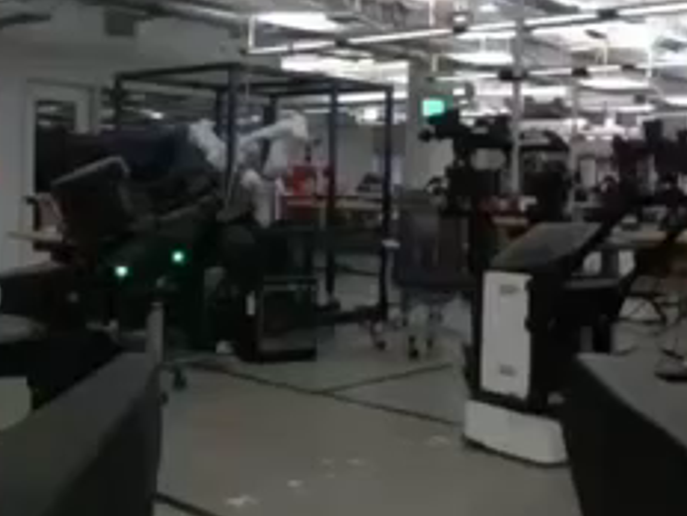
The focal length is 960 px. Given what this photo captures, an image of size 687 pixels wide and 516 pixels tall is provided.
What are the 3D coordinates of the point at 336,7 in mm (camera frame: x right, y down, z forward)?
(-49, -1375, 5250)

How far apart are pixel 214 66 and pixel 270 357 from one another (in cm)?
156.3

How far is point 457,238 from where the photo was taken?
14.014 feet

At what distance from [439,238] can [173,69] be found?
1.77 meters

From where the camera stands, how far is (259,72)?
4.93 metres

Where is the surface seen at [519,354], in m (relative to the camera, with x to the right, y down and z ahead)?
(0.670, 0.368, 3.739)

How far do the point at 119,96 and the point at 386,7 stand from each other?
1.52 m

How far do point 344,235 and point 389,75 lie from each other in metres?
0.96

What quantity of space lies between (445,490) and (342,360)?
6.369 feet

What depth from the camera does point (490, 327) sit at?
3.80m

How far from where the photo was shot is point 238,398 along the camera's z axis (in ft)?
15.88

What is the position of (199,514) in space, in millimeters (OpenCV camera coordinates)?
(-502, 885, 3314)

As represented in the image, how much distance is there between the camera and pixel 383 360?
215.09 inches

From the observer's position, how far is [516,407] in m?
3.83

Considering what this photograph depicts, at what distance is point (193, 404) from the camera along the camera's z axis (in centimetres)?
468.7

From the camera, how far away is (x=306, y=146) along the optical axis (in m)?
4.79

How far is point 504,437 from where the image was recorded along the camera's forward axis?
3.92 m
